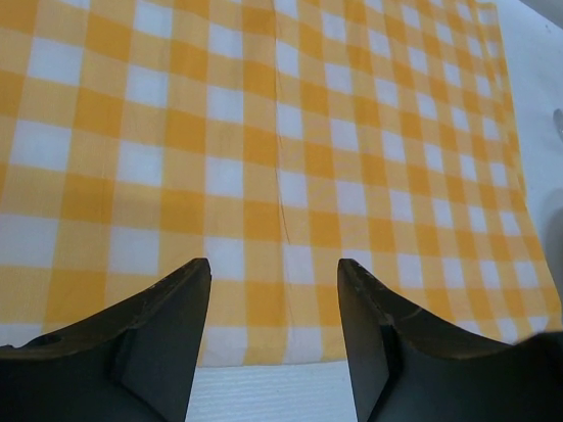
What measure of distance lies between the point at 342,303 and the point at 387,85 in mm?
271

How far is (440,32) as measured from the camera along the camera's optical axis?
0.428 meters

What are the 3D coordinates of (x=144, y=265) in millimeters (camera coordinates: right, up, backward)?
(-71, -28, -210)

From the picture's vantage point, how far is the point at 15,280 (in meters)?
0.179

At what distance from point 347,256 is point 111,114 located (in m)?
0.173

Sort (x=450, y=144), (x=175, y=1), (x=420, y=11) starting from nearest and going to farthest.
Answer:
1. (x=175, y=1)
2. (x=450, y=144)
3. (x=420, y=11)

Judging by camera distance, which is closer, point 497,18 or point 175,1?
point 175,1

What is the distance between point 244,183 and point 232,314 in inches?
3.25

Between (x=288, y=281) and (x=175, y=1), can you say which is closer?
(x=288, y=281)

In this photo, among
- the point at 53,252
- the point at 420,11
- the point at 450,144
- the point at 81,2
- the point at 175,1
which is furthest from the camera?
the point at 420,11

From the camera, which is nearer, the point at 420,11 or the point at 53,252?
the point at 53,252

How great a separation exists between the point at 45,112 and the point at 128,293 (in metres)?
0.105

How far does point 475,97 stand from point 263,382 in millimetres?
369

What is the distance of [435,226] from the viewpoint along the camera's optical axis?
13.10 inches

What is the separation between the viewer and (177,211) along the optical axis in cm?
23.0

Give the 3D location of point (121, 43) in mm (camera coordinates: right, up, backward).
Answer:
(-97, 101, -247)

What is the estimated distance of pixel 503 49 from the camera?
1.609 feet

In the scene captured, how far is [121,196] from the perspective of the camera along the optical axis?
21.8 cm

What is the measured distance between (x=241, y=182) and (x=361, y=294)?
6.39 inches

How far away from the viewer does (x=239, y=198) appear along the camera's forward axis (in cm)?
25.1

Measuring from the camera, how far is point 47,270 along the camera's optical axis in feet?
0.615

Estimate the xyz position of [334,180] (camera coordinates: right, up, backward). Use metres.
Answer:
(0.039, 0.022, -0.293)

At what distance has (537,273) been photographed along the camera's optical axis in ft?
1.246
